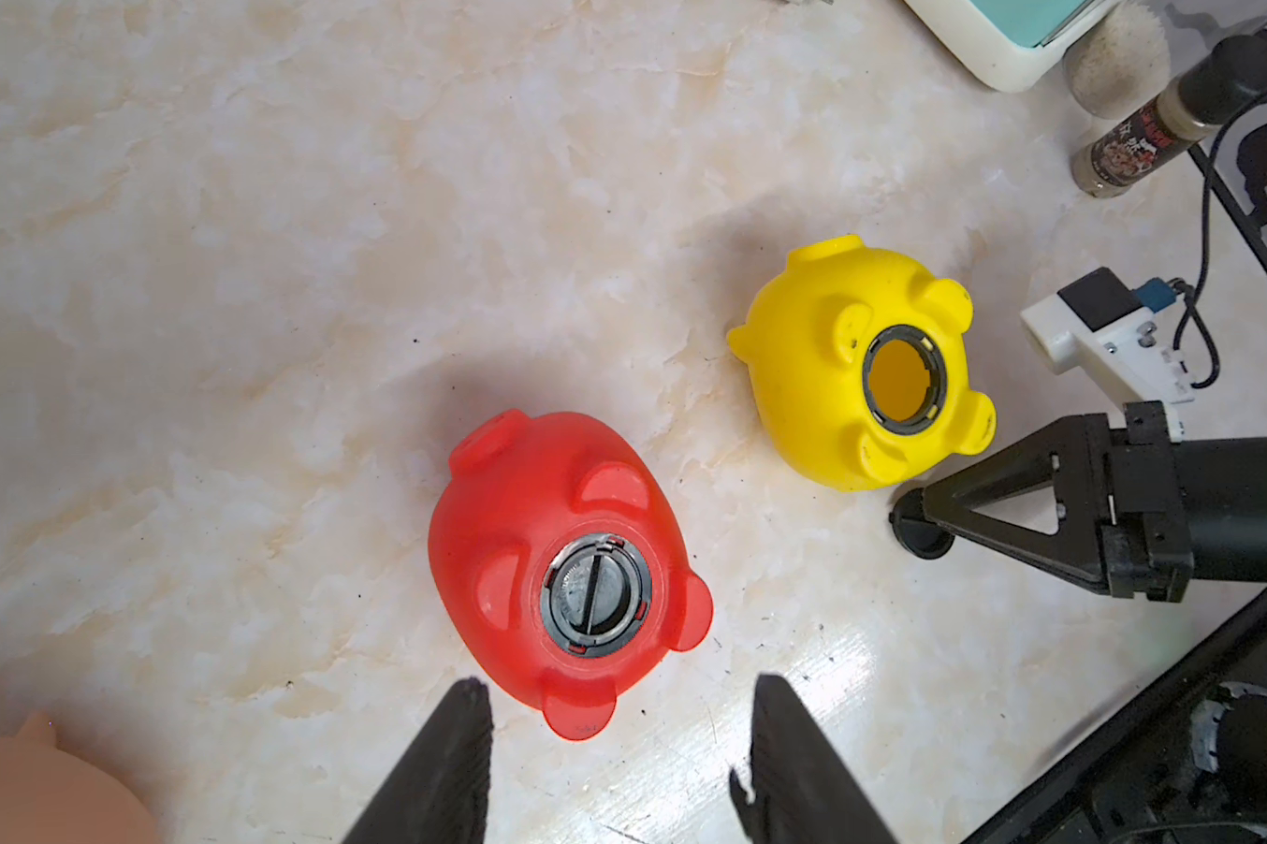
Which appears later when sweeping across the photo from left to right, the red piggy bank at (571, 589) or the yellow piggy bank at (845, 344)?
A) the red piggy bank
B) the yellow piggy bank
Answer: B
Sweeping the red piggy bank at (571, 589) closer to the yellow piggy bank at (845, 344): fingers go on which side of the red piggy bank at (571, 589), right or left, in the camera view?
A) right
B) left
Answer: B
